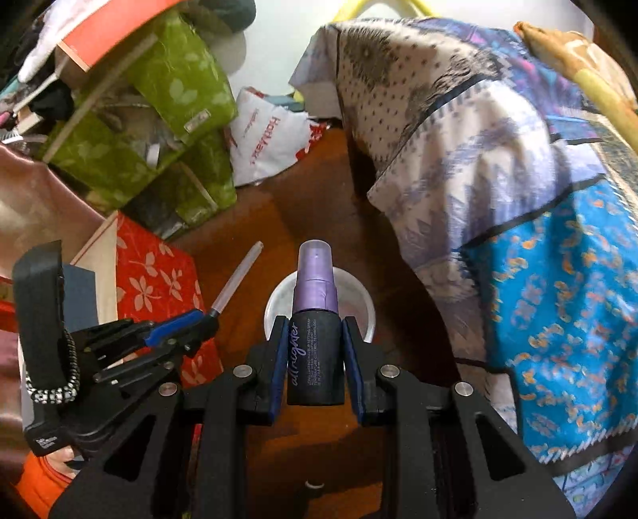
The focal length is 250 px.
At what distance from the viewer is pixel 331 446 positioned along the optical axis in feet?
1.532

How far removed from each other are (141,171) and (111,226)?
146 millimetres

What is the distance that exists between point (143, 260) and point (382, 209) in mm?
511

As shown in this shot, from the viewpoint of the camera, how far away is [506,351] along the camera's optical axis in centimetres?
14.5

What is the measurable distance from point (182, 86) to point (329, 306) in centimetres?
47.5

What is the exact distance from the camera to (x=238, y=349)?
23.77 inches

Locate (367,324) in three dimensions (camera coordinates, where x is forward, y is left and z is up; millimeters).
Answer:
(373, -88, -94)

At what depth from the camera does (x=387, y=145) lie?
9.58 inches

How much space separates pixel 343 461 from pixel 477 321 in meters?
0.498

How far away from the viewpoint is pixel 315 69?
1.028ft

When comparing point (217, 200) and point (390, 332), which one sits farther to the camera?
point (217, 200)

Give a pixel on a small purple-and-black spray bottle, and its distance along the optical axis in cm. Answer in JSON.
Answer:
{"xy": [315, 319], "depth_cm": 10.9}

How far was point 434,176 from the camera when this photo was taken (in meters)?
0.178

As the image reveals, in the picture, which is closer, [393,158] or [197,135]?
[393,158]

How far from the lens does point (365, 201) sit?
0.665m

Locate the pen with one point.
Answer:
[239, 280]

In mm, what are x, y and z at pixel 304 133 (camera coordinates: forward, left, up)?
(700, 22, 416)

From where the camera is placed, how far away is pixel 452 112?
140 millimetres

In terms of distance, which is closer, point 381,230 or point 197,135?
point 197,135
